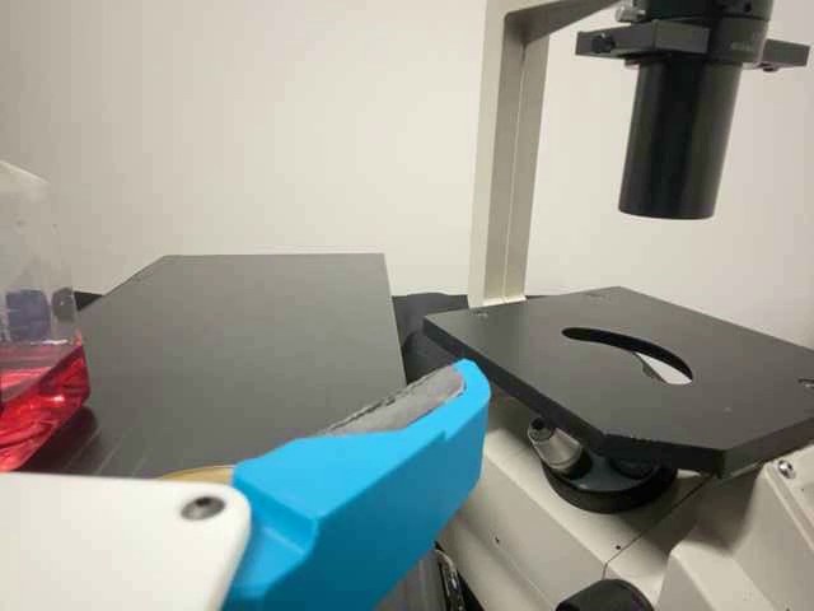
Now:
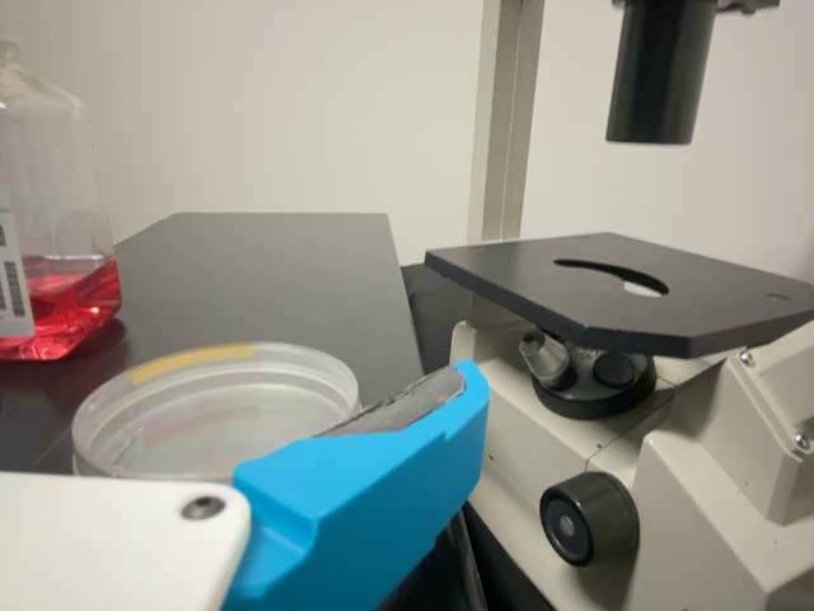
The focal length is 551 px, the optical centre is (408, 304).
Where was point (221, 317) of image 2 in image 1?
[200, 404]
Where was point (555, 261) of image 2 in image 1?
[564, 331]
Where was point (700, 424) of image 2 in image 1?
[733, 536]
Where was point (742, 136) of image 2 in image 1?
[747, 162]
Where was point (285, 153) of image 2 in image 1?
[280, 182]
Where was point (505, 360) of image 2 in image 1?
[510, 432]
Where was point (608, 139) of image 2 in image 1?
[622, 209]
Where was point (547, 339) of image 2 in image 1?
[559, 431]
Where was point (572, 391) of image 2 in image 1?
[586, 480]
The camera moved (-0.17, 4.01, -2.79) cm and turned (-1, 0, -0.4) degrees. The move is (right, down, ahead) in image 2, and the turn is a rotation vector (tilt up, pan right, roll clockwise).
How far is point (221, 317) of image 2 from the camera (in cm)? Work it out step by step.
Same point in image 1: (200, 404)
Lens distortion: small
Without the rotation = (200, 404) rotated by (1, 0, 0.4) degrees = (200, 393)
Disparity in y = 393 - 317 = 76 px
Pixels from centre = 393 - 304 = 89 px
Depth = (focal length × move down - pixels from centre × move ahead) / disparity = (551 × 4.01 - 89 × (-2.79)) / 76 = (2209.51 - (-248.31)) / 76 = 2457.82 / 76 = 32.3 cm
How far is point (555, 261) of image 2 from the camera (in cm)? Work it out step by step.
Same point in image 1: (564, 331)
Lens distortion: small
Without the rotation = (564, 331) rotated by (1, 0, 0.4) degrees = (564, 322)
Disparity in y = 322 - 261 = 61 px
Pixels from centre = 322 - 304 = 18 px
Depth = (focal length × move down - pixels from centre × move ahead) / disparity = (551 × 4.01 - 18 × (-2.79)) / 61 = (2209.51 - (-50.22)) / 61 = 2259.73 / 61 = 37.0 cm
